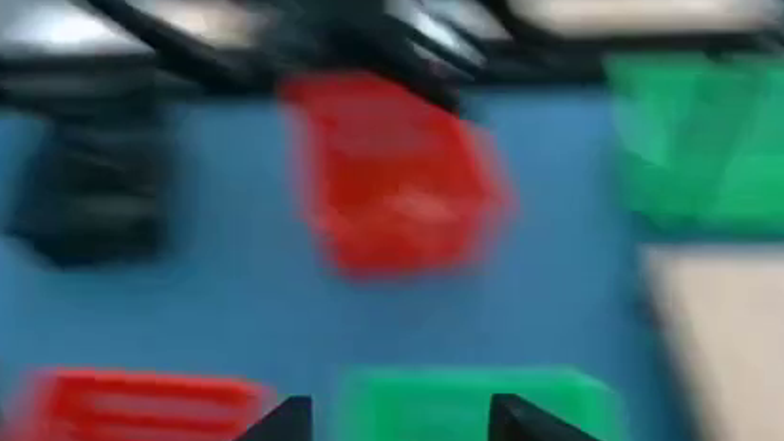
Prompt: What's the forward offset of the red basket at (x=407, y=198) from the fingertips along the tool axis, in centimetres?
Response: About 34.5 centimetres along the axis.

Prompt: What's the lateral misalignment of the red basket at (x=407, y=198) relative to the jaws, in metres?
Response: 0.038 metres to the right, more or less.

